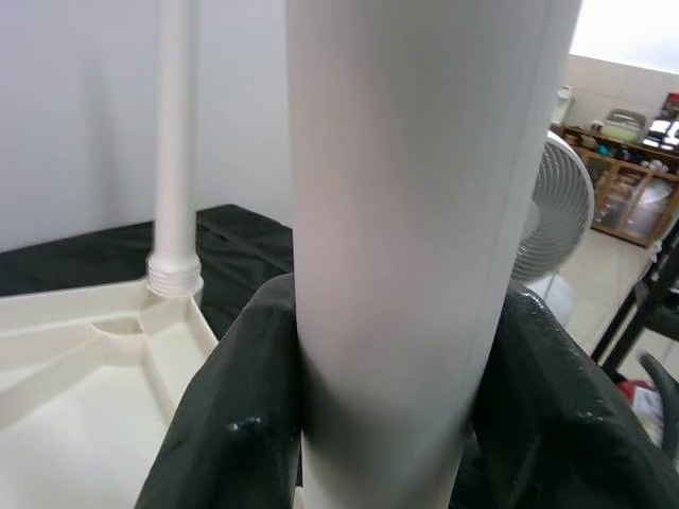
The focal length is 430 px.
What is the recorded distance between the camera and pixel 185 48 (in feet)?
1.03

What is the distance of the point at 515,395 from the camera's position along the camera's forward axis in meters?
0.06

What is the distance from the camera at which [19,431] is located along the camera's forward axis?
0.28 m

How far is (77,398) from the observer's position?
31.2 centimetres

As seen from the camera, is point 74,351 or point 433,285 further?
point 74,351

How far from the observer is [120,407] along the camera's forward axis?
313 mm

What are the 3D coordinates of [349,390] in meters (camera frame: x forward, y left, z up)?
(0.064, -0.001, -0.020)

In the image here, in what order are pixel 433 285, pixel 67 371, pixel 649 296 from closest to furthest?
pixel 433 285
pixel 67 371
pixel 649 296

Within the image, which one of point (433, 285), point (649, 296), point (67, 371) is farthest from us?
point (649, 296)

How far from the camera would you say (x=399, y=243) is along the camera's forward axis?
5.4 cm

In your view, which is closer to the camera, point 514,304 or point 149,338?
point 514,304

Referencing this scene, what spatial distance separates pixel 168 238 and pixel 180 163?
0.06 m

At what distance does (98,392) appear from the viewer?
319mm

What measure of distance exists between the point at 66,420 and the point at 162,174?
0.19 metres

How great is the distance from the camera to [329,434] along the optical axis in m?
0.07

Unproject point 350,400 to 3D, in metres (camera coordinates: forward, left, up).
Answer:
(0.064, -0.001, -0.022)

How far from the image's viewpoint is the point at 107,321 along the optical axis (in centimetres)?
36.5

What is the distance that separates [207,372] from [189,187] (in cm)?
32.1

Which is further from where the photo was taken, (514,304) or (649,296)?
(649,296)

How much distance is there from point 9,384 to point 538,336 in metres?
0.37

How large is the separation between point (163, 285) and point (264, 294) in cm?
33.0

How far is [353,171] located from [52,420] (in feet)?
1.11

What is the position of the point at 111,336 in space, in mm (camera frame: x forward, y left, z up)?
(350, 191, -67)
